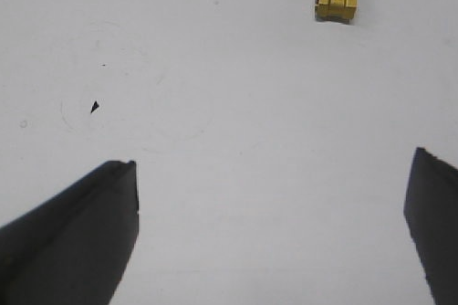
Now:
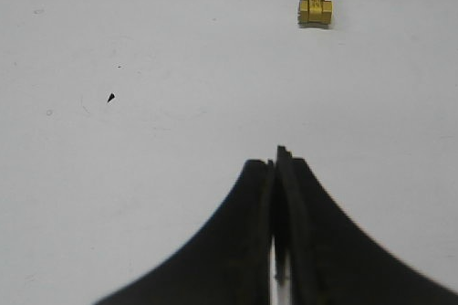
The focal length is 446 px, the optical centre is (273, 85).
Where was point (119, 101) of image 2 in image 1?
[104, 112]
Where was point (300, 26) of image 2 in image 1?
[318, 19]
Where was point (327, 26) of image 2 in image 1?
[350, 22]
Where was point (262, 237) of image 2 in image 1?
on the gripper
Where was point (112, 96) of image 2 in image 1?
[96, 105]
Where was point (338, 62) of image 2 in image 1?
[357, 71]
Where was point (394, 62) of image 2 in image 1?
[422, 74]
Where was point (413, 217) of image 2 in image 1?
hidden
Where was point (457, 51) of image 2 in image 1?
out of view
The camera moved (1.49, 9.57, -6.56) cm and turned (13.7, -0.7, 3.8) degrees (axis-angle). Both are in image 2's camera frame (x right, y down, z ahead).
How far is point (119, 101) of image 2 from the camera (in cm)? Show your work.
Same point in image 1: (104, 112)
Lens distortion: small
With the camera's turn undone = (104, 112) rotated by (-13.7, 0.7, -3.8) degrees = (108, 234)
Disparity in y = 234 - 101 = 133 px
Pixels from centre = 234 - 85 = 149 px
Depth = (focal length × move down - pixels from centre × move ahead) / disparity = (446 × 9.57 - 149 × (-6.56)) / 133 = (4268.22 - (-977.44)) / 133 = 5245.66 / 133 = 39.4 cm
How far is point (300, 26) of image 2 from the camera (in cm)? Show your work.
Same point in image 1: (318, 19)
Lens distortion: small
With the camera's turn undone = (318, 19) rotated by (-13.7, 0.7, -3.8) degrees = (322, 123)
Disparity in y = 123 - 26 = 97 px
Pixels from centre = 123 - 85 = 38 px
Depth = (focal length × move down - pixels from centre × move ahead) / disparity = (446 × 9.57 - 38 × (-6.56)) / 97 = (4268.22 - (-249.28)) / 97 = 4517.5 / 97 = 46.6 cm
